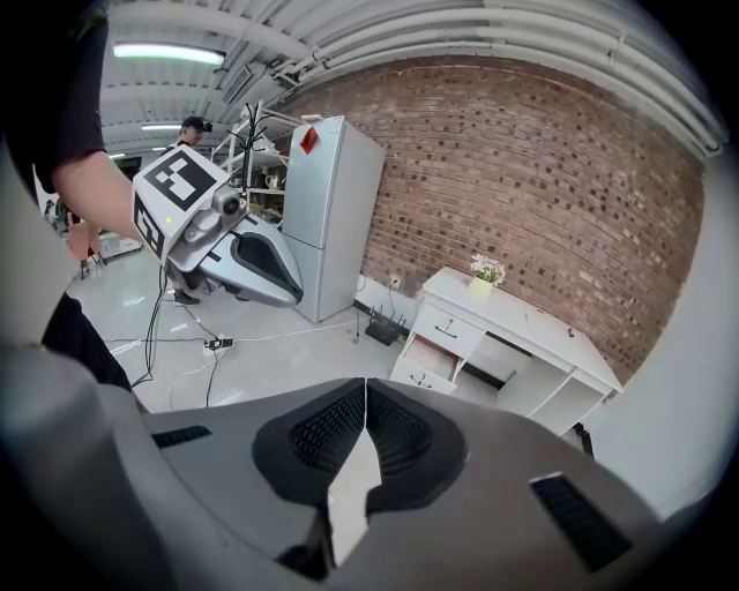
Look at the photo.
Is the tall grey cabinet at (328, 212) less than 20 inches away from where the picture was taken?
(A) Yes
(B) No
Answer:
(B) No
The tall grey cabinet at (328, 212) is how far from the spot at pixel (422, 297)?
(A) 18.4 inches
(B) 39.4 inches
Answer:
(B) 39.4 inches
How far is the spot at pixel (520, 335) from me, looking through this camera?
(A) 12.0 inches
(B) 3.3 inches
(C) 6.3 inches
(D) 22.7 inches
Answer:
(D) 22.7 inches
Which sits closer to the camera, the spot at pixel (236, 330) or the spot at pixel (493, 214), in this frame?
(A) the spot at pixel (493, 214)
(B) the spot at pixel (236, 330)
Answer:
(A) the spot at pixel (493, 214)
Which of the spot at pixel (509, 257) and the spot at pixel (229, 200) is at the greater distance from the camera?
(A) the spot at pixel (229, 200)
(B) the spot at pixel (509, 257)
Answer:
(B) the spot at pixel (509, 257)
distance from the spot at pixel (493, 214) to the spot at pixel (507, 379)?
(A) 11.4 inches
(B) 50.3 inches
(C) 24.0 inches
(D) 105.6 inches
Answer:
(B) 50.3 inches
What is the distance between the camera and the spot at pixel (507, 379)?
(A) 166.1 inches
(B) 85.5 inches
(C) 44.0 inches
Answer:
(C) 44.0 inches
